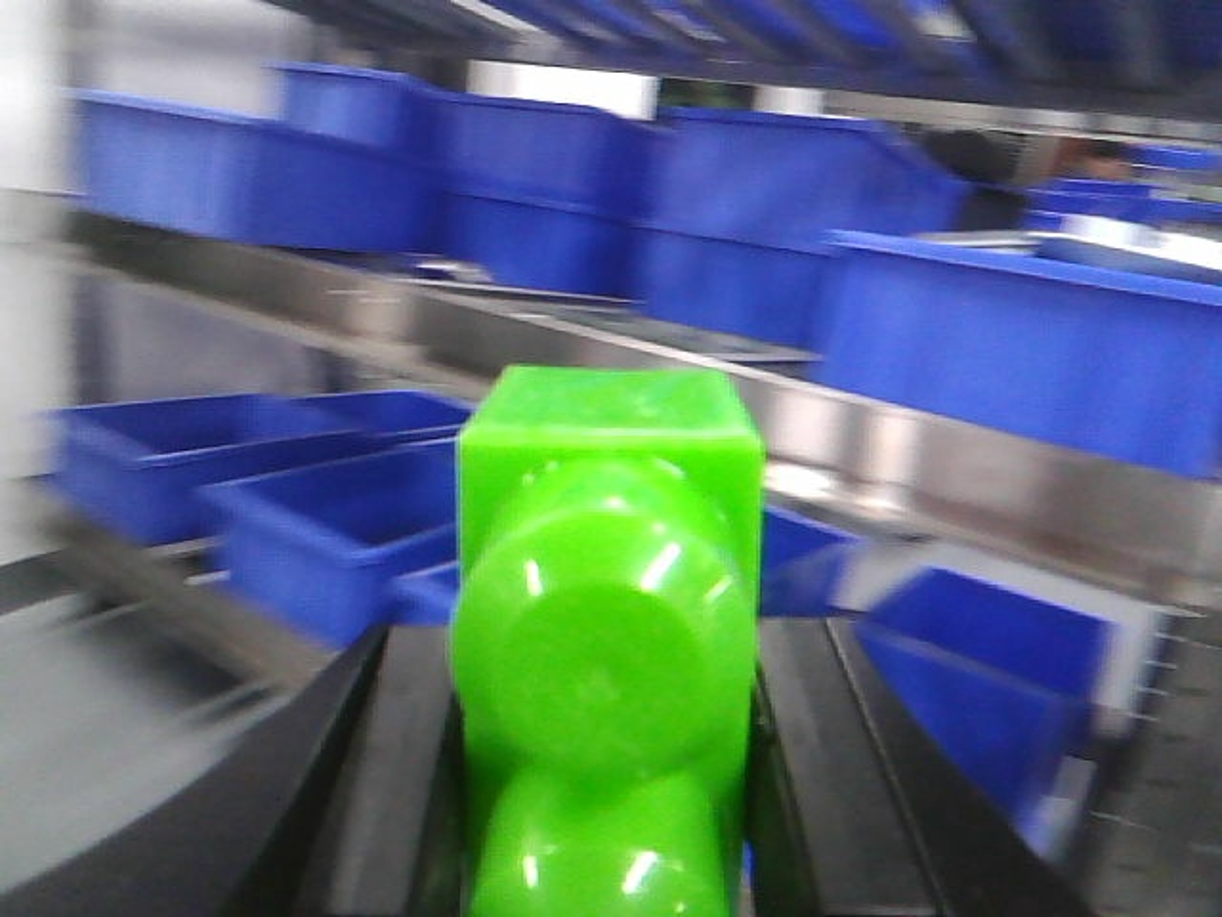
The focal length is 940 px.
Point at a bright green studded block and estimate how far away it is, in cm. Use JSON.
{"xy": [608, 554], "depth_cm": 8.9}
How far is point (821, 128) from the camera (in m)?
1.22
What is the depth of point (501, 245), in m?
1.73
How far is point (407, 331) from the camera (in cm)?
109.1
